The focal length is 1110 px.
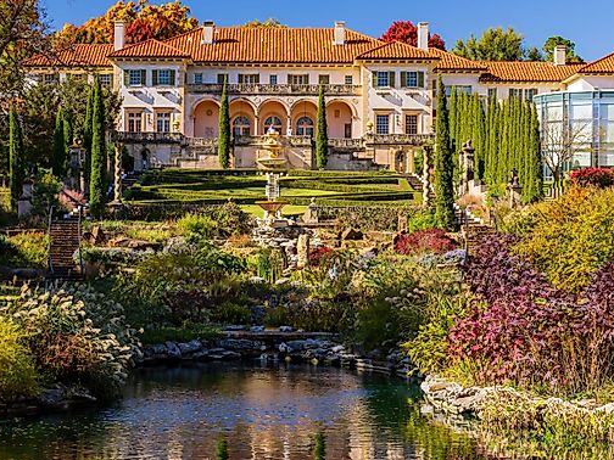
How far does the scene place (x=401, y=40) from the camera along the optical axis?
243 ft

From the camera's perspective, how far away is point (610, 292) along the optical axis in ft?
41.2

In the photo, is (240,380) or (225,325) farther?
(225,325)

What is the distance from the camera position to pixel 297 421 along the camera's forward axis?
41.2 ft

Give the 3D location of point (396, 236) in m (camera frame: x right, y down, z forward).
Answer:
(2.64, 0.20, 32.94)

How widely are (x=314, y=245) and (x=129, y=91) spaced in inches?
1297

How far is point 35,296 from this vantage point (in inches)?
563

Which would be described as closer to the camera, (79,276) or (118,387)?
(118,387)

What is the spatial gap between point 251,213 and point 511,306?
25.4 metres

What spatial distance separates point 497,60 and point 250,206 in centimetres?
3993

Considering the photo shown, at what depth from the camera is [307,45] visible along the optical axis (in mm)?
65249

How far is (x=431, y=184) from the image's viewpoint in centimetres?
4301

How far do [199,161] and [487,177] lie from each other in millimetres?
18001

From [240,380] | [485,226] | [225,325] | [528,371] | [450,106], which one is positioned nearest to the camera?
[528,371]

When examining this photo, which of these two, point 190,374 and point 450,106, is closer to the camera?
point 190,374

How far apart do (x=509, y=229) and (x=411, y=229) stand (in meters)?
10.5

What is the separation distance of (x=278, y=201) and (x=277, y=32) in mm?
31135

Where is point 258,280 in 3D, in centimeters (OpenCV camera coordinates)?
(-104, 109, 2395)

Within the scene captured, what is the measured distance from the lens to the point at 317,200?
43118 millimetres

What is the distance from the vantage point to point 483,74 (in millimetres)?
64392

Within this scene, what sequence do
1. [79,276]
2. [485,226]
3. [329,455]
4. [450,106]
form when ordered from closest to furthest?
[329,455] → [79,276] → [485,226] → [450,106]

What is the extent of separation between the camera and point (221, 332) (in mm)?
19271

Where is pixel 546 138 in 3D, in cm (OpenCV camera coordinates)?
(1061, -408, 4954)
